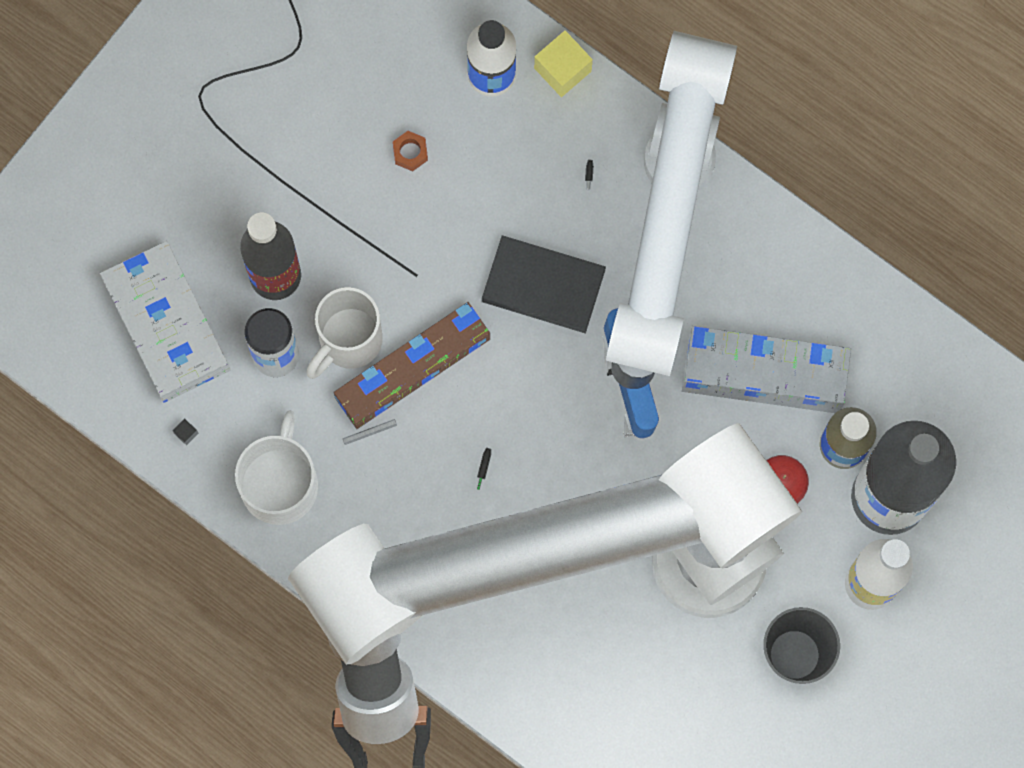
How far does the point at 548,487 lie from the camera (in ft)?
12.305

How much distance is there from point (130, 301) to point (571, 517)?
730mm

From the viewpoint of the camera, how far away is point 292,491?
147.41 inches

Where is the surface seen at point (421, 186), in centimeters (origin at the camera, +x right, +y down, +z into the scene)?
(-10.5, -22.9, 382.0)

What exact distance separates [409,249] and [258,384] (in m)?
0.234

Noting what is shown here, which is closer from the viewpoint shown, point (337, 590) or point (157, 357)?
point (337, 590)

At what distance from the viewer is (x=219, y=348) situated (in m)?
3.739

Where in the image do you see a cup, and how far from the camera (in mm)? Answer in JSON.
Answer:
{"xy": [801, 645], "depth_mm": 3713}

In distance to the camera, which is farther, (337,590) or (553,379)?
(553,379)

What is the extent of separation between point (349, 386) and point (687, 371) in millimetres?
382

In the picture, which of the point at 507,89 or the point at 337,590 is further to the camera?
the point at 507,89

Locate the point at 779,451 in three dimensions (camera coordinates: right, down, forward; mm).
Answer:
(305, 77, 3760)

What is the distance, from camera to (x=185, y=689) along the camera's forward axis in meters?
4.415

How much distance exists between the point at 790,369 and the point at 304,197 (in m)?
0.596

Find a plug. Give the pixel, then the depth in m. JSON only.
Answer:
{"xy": [484, 466], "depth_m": 3.745}

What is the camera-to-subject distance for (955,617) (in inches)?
146.61

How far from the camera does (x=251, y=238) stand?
141.54 inches

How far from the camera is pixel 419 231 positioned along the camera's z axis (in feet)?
12.497

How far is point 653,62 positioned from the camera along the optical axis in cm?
459.0
